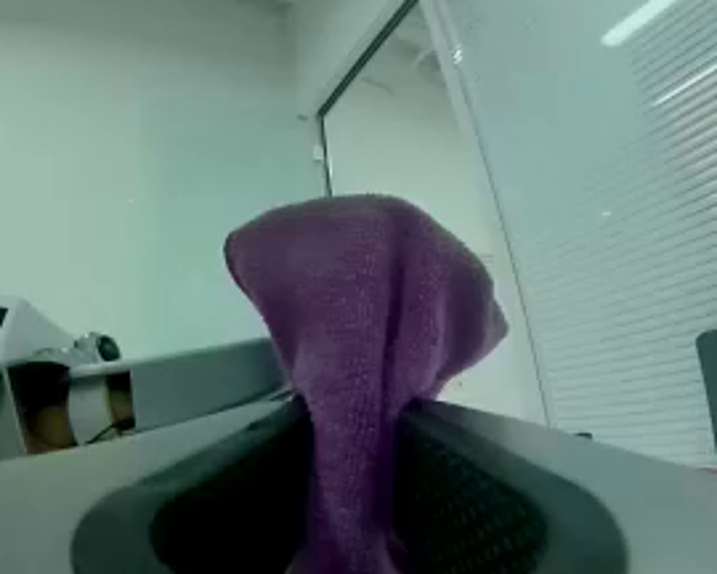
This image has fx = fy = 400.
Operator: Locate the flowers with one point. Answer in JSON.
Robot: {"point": null}
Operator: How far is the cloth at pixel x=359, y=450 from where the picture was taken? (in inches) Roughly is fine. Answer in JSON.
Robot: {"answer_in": 4}
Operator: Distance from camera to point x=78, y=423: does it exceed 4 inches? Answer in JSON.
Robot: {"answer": true}
